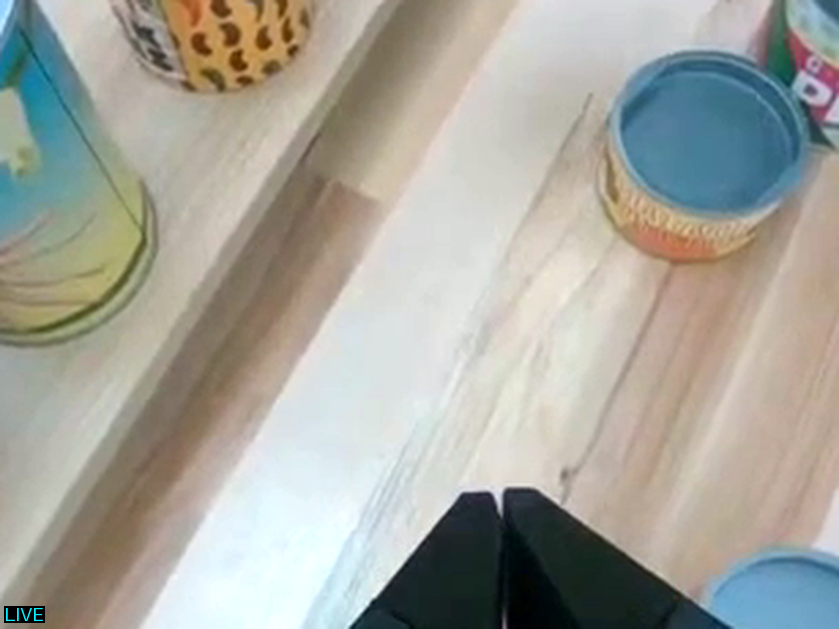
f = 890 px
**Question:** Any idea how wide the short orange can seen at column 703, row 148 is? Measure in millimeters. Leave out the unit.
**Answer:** 72

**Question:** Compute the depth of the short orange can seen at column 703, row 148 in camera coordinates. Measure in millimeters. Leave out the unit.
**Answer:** 295

